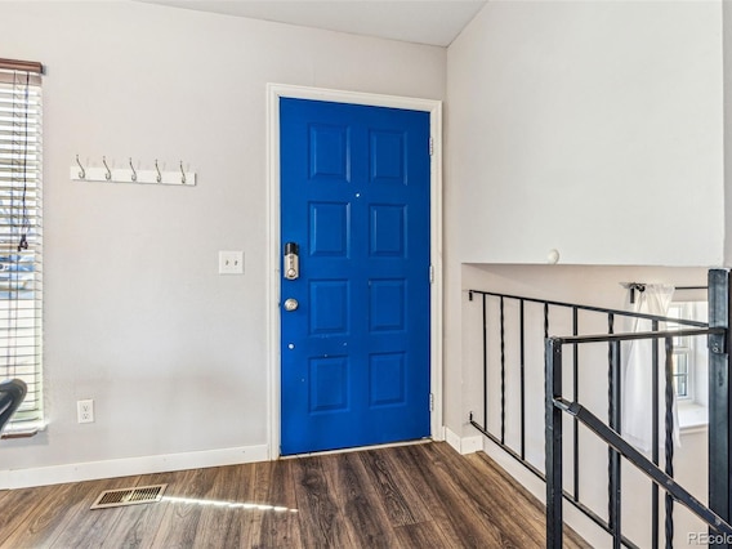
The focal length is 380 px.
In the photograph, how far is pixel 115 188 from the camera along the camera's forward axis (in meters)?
1.96

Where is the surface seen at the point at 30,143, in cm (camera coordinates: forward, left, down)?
(187, 168, -66)

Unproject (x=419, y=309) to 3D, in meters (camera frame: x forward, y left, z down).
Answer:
(2.40, -0.34, 0.22)

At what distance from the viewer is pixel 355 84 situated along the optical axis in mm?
2270

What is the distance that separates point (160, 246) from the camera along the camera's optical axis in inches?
79.9

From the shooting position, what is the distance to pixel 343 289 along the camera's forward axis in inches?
89.5

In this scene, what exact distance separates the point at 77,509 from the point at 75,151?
1730mm

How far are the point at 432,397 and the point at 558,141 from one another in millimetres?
1625

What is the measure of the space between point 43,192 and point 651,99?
2.59 m

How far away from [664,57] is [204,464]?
2620mm

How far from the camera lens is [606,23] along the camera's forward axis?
130 centimetres

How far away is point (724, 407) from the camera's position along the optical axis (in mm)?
1064

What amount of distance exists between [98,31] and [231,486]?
2.43 metres

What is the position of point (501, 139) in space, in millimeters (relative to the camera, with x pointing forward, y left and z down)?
(1897, -674, -669)

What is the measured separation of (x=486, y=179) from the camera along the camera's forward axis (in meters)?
2.04

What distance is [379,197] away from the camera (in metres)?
2.30

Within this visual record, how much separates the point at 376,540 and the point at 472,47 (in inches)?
98.2

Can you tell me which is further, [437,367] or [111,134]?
[437,367]

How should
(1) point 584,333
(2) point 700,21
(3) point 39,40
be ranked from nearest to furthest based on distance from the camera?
(2) point 700,21
(3) point 39,40
(1) point 584,333

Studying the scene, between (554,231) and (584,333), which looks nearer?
(554,231)

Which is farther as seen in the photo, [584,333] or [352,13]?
[584,333]

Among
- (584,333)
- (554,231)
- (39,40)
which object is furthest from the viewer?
(584,333)

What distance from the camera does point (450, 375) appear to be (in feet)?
7.92
